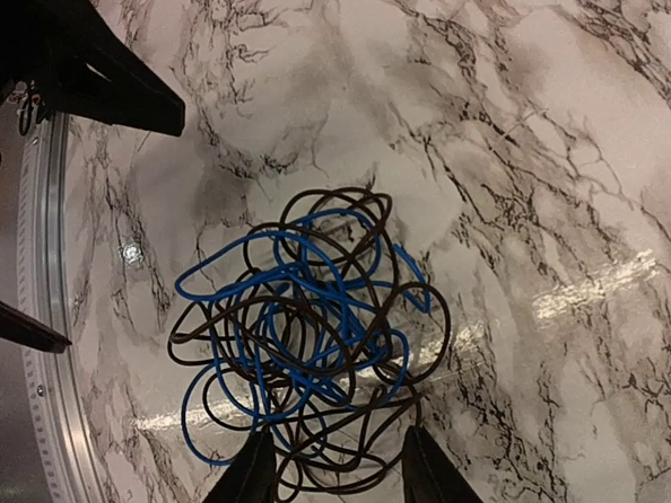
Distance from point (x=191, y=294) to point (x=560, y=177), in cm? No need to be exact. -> ~17 centimeters
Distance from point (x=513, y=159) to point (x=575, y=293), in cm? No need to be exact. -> ~6 centimeters
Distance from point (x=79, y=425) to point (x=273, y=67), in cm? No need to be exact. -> ~28 centimeters
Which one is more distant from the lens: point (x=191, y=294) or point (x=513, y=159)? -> Point (x=191, y=294)
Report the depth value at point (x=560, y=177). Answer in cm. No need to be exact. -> ~13 centimeters
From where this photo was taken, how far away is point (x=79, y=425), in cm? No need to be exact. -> ~23 centimeters
